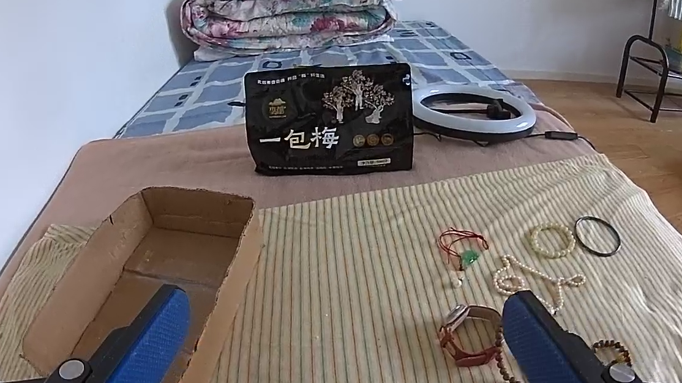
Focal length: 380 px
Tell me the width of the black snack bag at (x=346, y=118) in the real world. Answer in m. Somewhere near 0.151 m.
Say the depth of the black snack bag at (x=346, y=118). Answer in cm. 52.4 cm, roughly.
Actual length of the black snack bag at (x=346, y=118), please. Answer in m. Roughly 0.234 m.
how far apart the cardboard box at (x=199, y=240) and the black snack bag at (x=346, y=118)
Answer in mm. Around 256 mm, point to point.
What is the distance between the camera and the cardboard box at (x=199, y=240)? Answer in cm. Around 42.3 cm.
